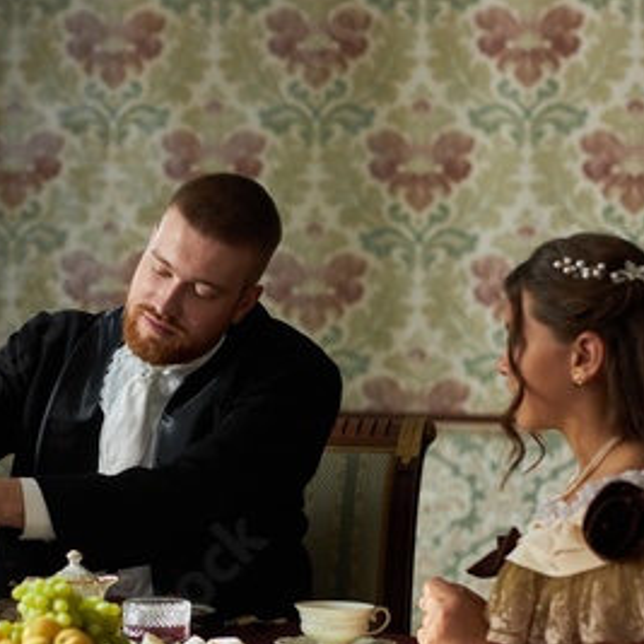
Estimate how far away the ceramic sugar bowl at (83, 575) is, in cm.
261.5
